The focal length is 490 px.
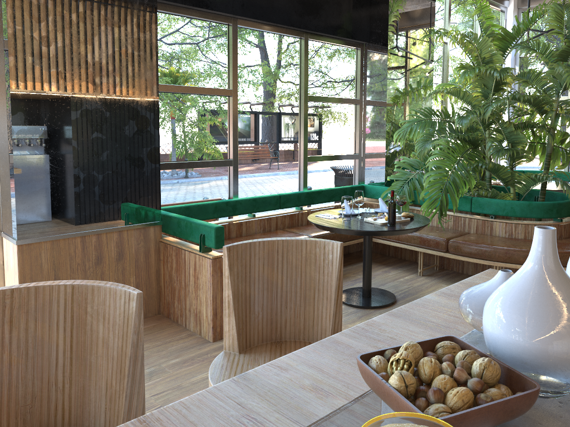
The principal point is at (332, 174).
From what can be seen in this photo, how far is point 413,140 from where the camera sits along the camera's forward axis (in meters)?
5.95

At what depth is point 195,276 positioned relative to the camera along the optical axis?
3.69 m

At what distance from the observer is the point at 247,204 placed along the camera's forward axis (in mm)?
4966

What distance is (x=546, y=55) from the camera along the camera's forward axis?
17.6ft

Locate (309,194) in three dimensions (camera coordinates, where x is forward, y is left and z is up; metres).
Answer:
(5.57, 0.26, -0.23)

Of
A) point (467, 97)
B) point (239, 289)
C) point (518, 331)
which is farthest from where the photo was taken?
point (467, 97)

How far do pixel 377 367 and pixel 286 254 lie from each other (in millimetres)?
1345

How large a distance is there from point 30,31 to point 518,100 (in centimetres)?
487

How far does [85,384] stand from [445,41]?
722cm

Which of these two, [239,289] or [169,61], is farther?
[169,61]

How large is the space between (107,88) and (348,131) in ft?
10.6

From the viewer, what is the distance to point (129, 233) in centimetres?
386

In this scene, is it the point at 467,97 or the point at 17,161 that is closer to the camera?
the point at 17,161

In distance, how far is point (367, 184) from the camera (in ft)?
20.5

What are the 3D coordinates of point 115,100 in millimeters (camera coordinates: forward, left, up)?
(3715, 1629, 554)

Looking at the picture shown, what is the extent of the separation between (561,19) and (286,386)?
5.39m

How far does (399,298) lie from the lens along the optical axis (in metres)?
4.55

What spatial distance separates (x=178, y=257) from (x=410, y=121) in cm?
328

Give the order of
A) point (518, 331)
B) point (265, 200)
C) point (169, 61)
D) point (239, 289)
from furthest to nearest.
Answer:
point (265, 200) > point (169, 61) > point (239, 289) > point (518, 331)

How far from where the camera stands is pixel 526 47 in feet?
17.5

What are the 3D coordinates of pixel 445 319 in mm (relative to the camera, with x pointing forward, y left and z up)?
(1322, -303, -391)

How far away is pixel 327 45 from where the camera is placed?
19.3 feet

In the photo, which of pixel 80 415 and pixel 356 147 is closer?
pixel 80 415
